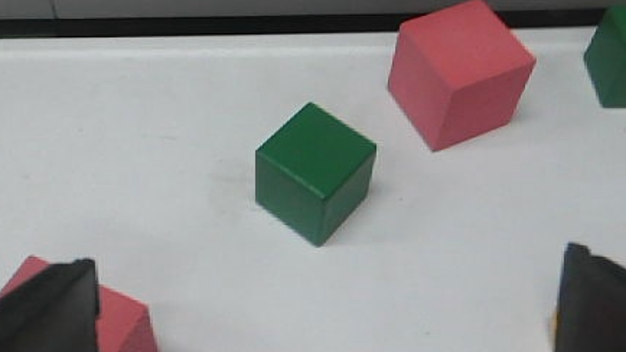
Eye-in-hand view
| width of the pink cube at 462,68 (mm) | 85 |
